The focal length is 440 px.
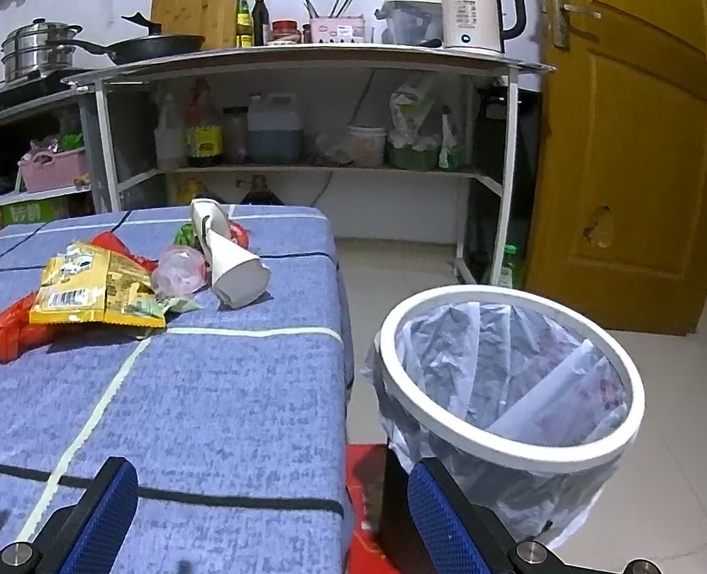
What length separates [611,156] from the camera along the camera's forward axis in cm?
104.8

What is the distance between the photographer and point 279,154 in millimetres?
1257

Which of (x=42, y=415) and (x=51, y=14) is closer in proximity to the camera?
(x=42, y=415)

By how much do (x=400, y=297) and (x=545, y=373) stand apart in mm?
940

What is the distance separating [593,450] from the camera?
250 millimetres

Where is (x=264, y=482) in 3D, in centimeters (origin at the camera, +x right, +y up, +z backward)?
(-4.1, -9.3, -19.1)

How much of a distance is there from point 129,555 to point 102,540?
0.100 meters

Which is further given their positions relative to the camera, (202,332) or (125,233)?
(125,233)

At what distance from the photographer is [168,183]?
141.1 cm

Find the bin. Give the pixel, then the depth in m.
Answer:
(506, 373), 0.465 m

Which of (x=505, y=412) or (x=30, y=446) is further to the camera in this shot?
(x=505, y=412)

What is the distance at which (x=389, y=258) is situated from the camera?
156.8cm

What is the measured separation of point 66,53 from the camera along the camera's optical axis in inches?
39.39

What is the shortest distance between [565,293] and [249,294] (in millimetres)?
1115

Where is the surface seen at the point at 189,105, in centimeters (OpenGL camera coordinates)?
(-46.3, 56.5, -117.8)

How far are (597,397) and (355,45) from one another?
822mm

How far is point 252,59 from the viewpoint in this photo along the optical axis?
3.110 ft

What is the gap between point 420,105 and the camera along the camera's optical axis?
117.3 centimetres
